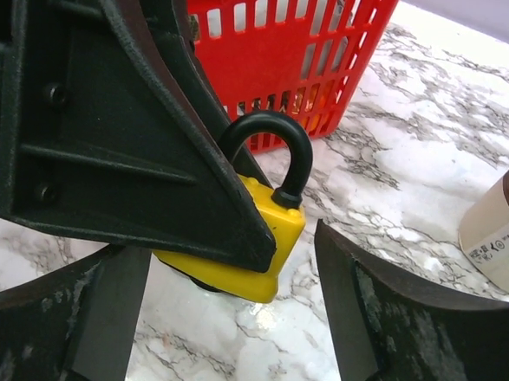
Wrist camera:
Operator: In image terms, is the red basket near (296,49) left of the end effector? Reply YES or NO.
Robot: NO
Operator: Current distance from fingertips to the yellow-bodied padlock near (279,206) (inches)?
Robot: 1.6 in
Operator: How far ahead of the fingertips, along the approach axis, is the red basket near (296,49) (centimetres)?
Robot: 18.4 cm
